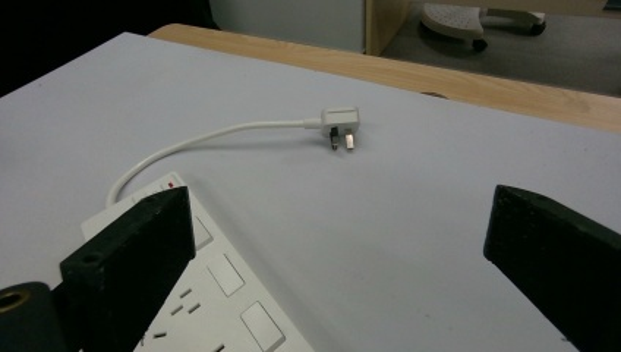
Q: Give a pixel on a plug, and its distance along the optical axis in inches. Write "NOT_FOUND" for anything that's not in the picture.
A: 337,122, 11.6 in
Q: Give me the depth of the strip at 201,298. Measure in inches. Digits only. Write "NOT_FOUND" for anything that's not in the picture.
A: 7.9
